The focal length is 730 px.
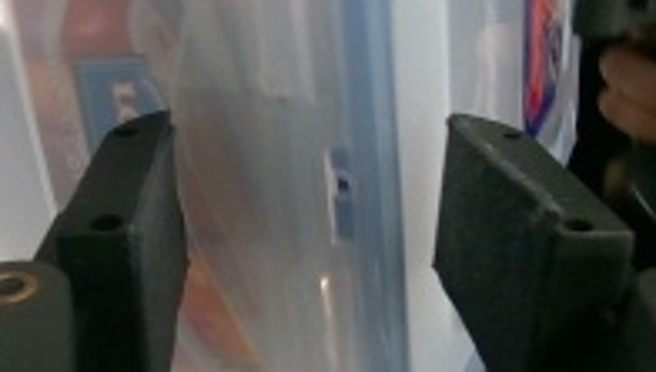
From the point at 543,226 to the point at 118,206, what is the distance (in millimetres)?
49

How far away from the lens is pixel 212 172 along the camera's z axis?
4.78 inches

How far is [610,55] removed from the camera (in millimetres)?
328

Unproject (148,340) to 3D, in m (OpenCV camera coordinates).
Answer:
(-0.021, 0.018, 0.083)

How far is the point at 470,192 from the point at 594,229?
0.079 ft

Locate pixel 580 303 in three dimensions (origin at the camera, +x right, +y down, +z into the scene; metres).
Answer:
(0.028, 0.013, 0.083)

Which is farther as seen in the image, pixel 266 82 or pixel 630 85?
pixel 630 85

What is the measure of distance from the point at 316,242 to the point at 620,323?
0.157ft

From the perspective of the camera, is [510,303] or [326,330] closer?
[510,303]

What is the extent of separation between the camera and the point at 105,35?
0.13 m

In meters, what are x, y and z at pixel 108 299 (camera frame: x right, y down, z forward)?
(-0.025, 0.013, 0.080)

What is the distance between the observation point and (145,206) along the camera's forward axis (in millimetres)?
88

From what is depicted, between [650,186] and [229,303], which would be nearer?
[229,303]

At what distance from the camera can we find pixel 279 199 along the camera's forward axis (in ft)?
0.38

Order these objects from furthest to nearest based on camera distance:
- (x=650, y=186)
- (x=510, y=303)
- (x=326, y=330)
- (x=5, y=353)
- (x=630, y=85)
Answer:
(x=650, y=186)
(x=630, y=85)
(x=326, y=330)
(x=510, y=303)
(x=5, y=353)

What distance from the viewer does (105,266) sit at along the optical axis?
0.261ft

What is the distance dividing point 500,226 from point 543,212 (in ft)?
0.03

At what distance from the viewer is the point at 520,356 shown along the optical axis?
0.09 metres

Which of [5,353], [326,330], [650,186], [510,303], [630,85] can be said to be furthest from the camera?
[650,186]

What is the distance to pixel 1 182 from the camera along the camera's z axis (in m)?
0.14

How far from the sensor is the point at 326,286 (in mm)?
118

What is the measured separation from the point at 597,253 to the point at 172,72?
0.238 ft

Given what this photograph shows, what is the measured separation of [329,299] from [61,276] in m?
0.05
